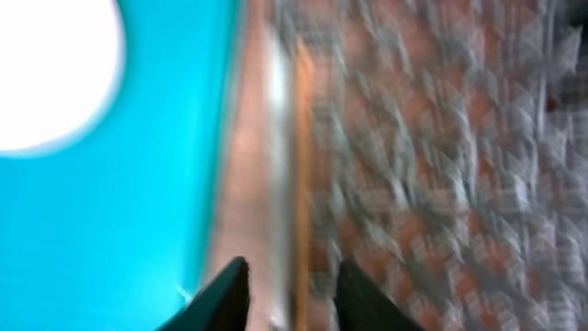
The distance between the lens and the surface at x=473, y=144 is 9.8 inches.
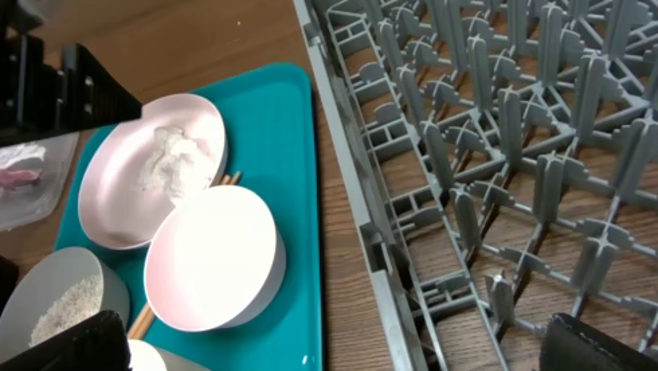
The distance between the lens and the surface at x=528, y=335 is 11.1 inches.
